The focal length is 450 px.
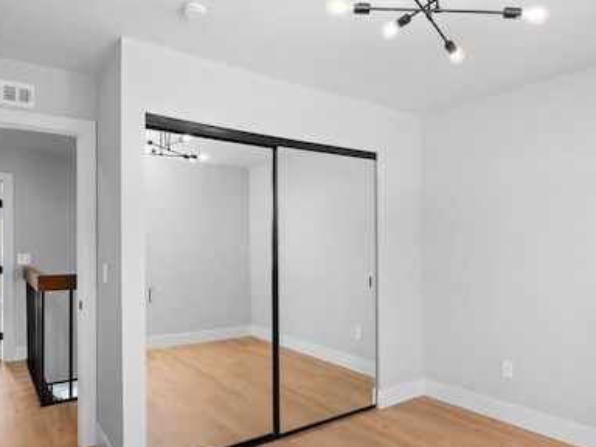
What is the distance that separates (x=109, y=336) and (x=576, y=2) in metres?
3.20

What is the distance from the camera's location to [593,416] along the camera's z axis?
281cm

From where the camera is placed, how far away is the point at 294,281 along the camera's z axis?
3335mm

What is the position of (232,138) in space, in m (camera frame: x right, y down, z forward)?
(-0.43, -0.56, 3.07)

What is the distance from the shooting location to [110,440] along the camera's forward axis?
275 centimetres

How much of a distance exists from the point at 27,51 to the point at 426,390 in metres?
3.93

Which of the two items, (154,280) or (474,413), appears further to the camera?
(474,413)

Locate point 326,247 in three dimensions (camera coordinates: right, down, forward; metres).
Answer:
(0.24, 0.20, 3.54)

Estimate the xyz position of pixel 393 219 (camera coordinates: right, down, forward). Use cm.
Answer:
(84, -3, 385)

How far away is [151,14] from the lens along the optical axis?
241 centimetres

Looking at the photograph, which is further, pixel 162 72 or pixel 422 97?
pixel 422 97

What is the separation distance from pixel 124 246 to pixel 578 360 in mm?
3033

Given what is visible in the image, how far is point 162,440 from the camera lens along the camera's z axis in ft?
9.24

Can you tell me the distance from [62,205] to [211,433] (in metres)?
3.87

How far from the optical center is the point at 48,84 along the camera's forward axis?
3.09 m

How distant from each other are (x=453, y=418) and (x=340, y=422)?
2.96 feet

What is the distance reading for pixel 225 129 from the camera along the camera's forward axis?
303 cm

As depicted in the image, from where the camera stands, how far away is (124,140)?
8.71 ft

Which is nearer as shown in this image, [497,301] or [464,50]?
[464,50]

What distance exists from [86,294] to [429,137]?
3.07m

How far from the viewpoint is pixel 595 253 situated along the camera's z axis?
287cm
